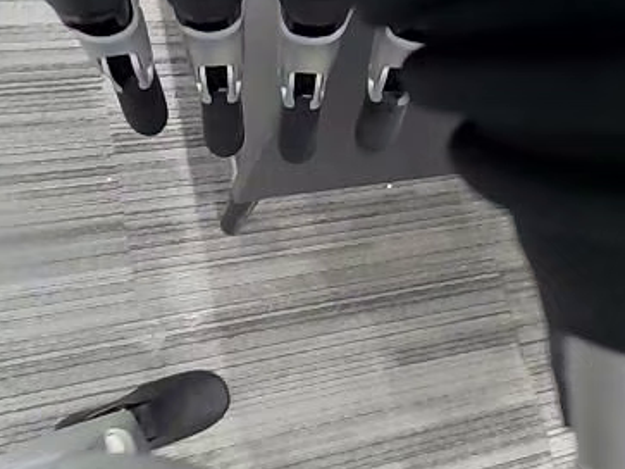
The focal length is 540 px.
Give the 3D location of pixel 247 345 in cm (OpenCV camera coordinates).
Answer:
(-7.2, 12.2, 58.4)

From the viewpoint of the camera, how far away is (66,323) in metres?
0.548

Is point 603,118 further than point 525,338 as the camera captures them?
No

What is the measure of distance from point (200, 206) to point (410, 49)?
50.3 centimetres

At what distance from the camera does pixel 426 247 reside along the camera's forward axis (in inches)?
26.33

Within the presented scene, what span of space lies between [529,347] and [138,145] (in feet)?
1.738

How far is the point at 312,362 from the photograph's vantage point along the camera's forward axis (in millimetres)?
601

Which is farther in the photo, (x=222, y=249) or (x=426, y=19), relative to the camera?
(x=222, y=249)

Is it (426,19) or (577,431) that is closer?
(426,19)

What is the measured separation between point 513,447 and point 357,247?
0.298m

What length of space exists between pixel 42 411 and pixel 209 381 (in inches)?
6.72

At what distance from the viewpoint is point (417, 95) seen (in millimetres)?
85

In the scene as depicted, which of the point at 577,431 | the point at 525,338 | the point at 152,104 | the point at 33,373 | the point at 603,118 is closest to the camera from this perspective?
the point at 603,118

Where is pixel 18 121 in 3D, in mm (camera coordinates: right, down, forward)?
(-326, -125, 573)

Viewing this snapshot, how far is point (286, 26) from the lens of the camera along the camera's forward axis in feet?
0.431

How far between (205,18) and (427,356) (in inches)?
22.50

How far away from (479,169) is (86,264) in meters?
0.550

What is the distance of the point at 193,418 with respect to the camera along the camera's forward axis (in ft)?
1.716

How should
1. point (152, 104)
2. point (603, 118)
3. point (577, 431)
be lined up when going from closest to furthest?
point (603, 118) → point (577, 431) → point (152, 104)

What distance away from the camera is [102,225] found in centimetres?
57.5

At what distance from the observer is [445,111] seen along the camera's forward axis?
3.22 inches

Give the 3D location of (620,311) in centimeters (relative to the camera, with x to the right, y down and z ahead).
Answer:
(4.4, 1.1, 8.0)

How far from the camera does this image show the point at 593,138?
68 mm
